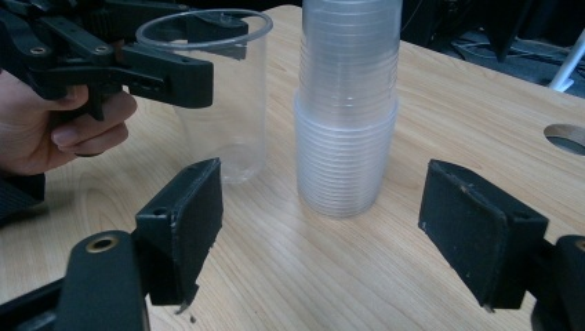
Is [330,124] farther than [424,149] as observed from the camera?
No

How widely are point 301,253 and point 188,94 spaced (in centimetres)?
14.2

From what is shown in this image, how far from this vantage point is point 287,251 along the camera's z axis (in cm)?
22.6

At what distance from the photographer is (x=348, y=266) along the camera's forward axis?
21.4cm

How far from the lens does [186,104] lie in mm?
142

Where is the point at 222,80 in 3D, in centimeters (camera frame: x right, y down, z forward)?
(-3.8, -4.6, 16.2)

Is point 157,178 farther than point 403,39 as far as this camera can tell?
No

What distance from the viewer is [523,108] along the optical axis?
33.7 centimetres

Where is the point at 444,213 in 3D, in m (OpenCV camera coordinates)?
(0.044, 0.014, 0.086)

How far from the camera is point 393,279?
0.676 feet

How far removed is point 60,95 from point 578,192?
1.205 feet

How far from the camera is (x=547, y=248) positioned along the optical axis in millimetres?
65

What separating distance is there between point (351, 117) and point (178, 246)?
0.437 ft

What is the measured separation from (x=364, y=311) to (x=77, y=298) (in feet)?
0.59

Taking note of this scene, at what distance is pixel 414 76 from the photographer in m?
0.40

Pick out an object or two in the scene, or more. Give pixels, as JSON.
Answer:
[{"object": "held cup", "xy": [217, 104]}]

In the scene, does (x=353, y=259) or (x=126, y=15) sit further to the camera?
(x=353, y=259)

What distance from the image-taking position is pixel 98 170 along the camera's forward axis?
0.30 metres
